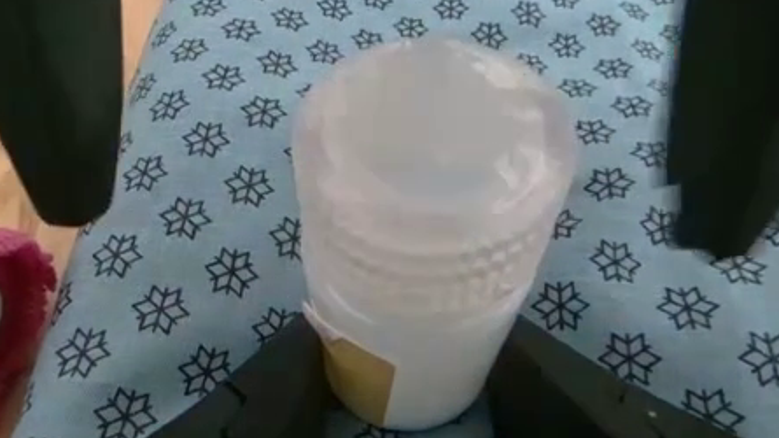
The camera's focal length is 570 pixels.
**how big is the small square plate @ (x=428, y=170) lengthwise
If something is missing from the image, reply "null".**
null

